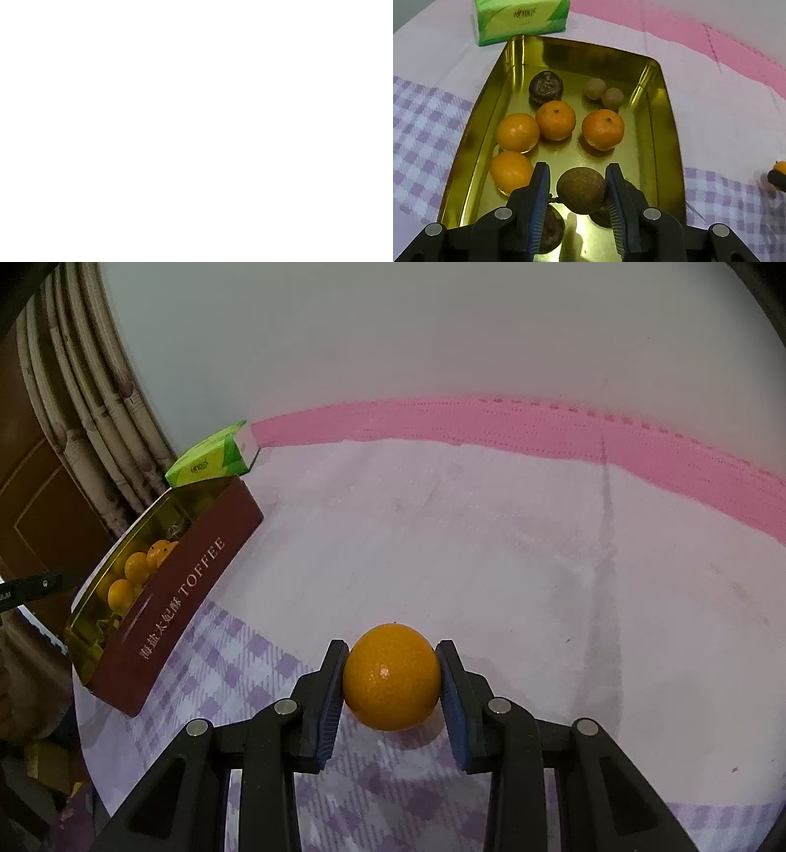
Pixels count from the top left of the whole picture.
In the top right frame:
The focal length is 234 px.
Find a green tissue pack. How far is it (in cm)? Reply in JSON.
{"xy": [520, 9], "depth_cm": 28.4}
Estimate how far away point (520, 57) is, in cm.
27.1
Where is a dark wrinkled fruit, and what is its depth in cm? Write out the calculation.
Pixel: (546, 88)
Opposite edges: (529, 92), (562, 82)
Span in pixels = √((562 - 529)² + (92 - 82)²) = 34 px
True span ≈ 3.8 cm
Distance = focal length × true span / span in pixels = 234 × 3.8 / 34 = 26.2 cm
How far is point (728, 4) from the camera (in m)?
0.415
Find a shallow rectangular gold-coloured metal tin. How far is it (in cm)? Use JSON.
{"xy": [664, 125], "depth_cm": 22.1}
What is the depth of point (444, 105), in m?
0.230
